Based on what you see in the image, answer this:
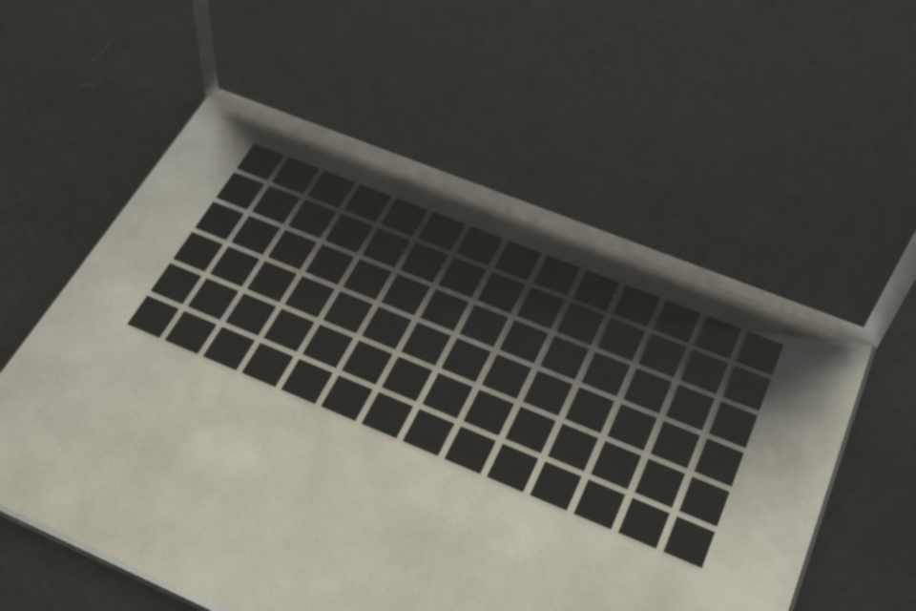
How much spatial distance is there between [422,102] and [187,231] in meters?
0.123

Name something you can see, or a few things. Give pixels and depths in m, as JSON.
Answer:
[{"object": "laptop", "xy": [483, 308], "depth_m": 0.545}]

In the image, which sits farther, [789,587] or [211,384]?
[211,384]

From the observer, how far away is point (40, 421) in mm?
514

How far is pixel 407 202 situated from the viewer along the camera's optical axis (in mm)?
576

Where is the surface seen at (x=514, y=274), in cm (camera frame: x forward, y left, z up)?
(55.5, -2.5, 1.4)

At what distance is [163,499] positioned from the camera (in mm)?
496

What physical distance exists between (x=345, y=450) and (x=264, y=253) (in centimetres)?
10.6

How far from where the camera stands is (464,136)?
0.553m

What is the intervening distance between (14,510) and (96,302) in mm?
100

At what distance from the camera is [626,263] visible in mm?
561

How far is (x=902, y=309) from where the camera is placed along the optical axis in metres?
0.564

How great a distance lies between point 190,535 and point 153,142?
0.213m

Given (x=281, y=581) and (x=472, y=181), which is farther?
(x=472, y=181)

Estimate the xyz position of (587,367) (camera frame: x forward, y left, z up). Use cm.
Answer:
(53.2, -5.6, -2.6)

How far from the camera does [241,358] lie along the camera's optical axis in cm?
53.0

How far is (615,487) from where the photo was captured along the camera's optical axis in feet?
1.648

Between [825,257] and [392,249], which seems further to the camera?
[392,249]
